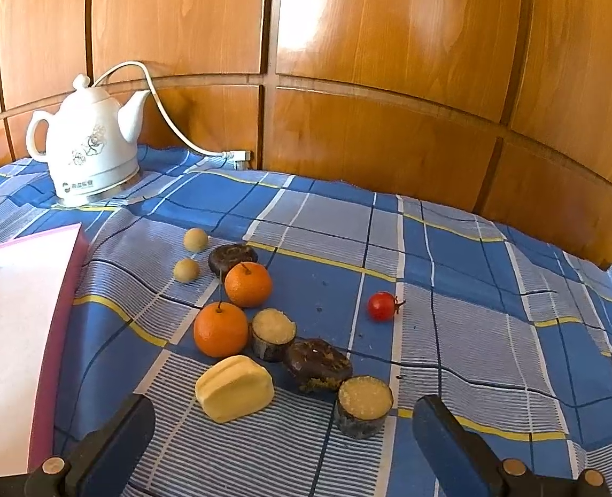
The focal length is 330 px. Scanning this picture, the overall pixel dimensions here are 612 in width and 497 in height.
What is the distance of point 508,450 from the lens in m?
0.178

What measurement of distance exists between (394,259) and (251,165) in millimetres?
322

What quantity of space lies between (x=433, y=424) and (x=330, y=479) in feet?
0.369

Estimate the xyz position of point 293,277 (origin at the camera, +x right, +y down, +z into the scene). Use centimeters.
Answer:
(-1.2, 2.8, 31.9)

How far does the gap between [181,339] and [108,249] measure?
0.445 ft

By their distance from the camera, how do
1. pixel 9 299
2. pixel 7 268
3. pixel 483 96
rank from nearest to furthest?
pixel 9 299 → pixel 7 268 → pixel 483 96

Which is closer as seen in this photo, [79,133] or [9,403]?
[9,403]

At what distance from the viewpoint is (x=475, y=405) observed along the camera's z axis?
0.211 m

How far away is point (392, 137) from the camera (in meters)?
0.494

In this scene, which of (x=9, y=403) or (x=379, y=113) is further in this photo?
(x=379, y=113)

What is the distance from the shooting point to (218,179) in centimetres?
48.1

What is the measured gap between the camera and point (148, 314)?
248 millimetres

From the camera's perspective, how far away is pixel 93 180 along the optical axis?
1.316 ft

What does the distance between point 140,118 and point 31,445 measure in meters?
0.445

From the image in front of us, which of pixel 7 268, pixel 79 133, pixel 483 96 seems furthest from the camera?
pixel 483 96

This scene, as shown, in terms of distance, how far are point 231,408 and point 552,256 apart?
1.800 ft

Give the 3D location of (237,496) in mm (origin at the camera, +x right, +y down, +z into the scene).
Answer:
(-37, 136, 141)

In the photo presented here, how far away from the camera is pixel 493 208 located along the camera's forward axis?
1.669ft

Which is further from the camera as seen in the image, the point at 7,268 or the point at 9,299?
the point at 7,268

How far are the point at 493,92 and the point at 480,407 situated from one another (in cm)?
44.9

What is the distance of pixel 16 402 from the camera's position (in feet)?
0.493

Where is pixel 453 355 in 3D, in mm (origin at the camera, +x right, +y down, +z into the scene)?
(130, 88, 254)

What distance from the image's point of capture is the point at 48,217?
371 millimetres
